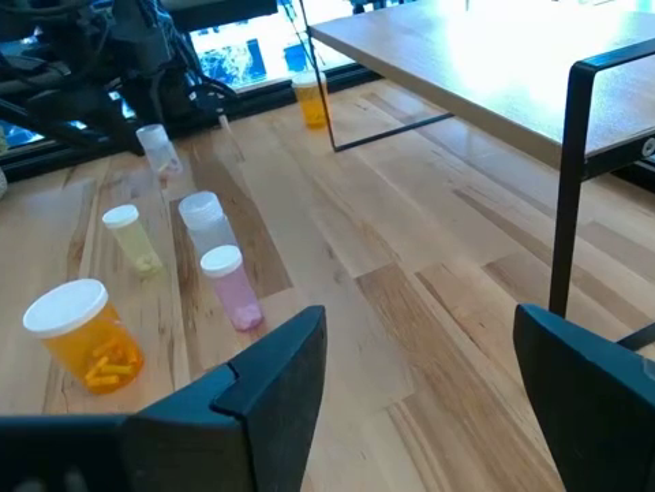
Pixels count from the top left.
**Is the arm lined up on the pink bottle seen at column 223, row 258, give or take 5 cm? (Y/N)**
N.

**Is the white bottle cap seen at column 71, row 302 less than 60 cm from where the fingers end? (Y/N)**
Y.

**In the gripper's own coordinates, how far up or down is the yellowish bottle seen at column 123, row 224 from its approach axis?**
Move 5.3 cm down.

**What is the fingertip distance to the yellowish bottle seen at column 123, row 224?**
34.0 cm in a straight line.

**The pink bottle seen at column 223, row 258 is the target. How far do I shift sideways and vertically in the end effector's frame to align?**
It's 11.9 cm left and 5.4 cm down.

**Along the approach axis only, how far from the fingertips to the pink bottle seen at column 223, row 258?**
Approx. 17.7 cm.

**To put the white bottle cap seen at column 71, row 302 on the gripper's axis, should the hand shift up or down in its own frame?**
You'd move down.

